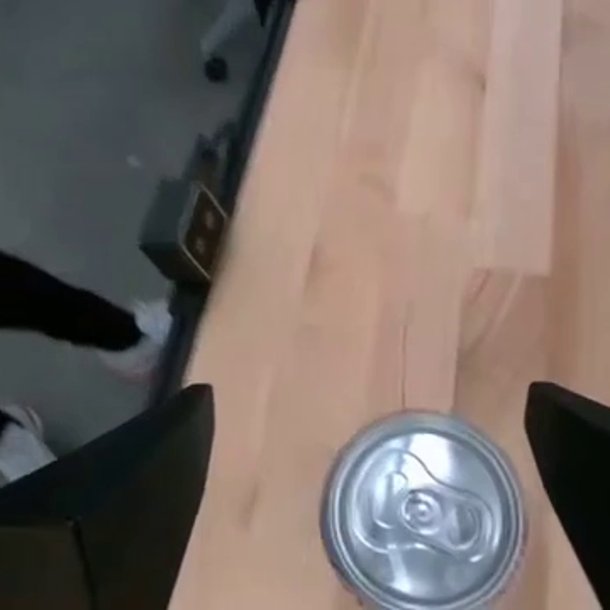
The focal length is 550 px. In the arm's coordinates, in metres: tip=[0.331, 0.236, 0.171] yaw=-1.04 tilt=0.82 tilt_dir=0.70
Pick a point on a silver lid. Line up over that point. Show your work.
Silver lid: at (424, 505)
Going straight down, the gripper lands at: (398, 458)
Error right in the picture: about 0.007 m
Error up in the picture: about -0.013 m
Picture right, in the arm's axes = (cos(yaw), sin(yaw)) = (cos(-1.04), sin(-1.04)) = (0.506, -0.862)
Picture up, in the arm's axes = (-sin(yaw), cos(yaw)) = (0.862, 0.506)
Move = error right * picture right + error up * picture up = 0.007 * (0.506, -0.862) + (-0.013) * (0.862, 0.506) = (-0.008, -0.013) m
New position = tip + move = (0.331, 0.236) + (-0.008, -0.013) = (0.323, 0.223) m
Distance to move = sqrt((-0.008)^2 + (-0.013)^2) = 0.015 m
Lined up before moving (within 0.02 m)? 0.015 < 0.02, so yes
